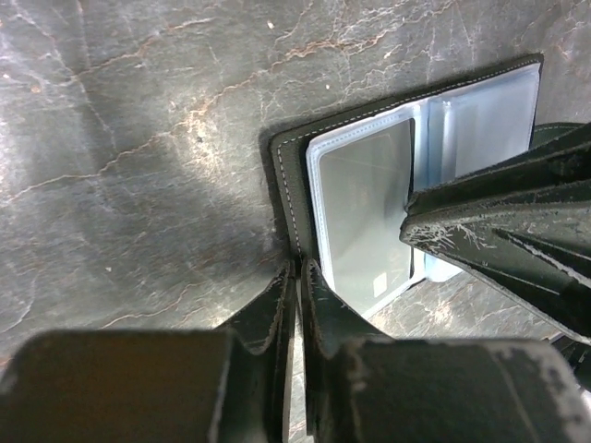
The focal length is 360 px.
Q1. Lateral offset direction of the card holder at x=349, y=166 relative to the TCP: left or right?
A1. To reach the card holder at x=349, y=166, the hand has to go right.

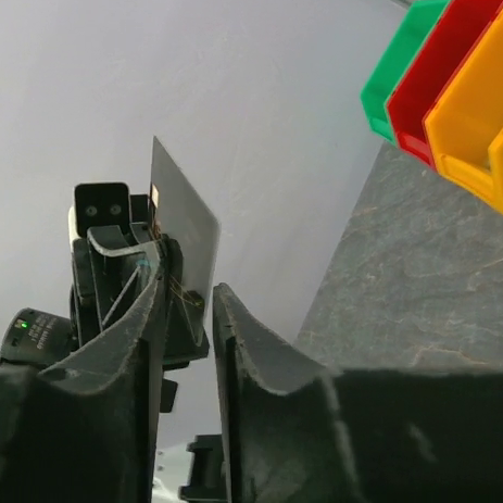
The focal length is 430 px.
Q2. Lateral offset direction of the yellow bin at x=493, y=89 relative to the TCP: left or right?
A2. To reach the yellow bin at x=493, y=89, the hand has to go right.

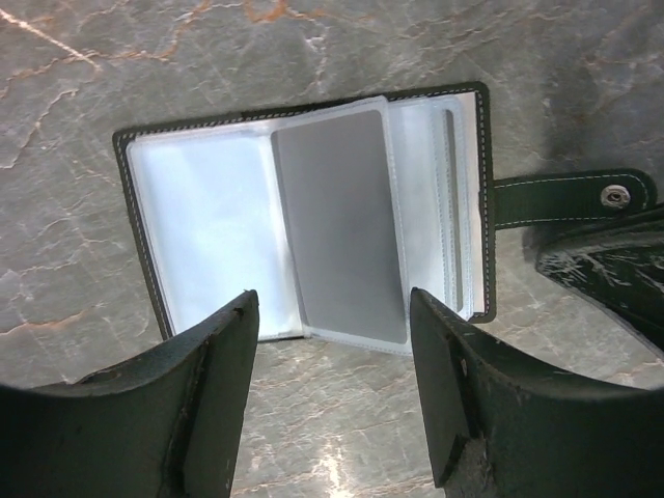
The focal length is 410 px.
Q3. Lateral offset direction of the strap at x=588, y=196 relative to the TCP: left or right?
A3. To reach the strap at x=588, y=196, the hand has to go right.

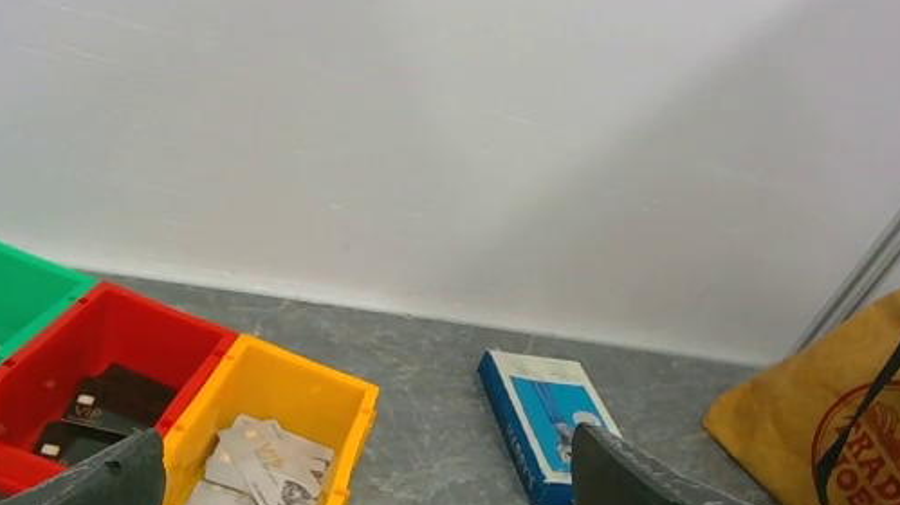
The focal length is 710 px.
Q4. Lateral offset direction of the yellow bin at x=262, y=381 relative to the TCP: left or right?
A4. To reach the yellow bin at x=262, y=381, the hand has to go left.

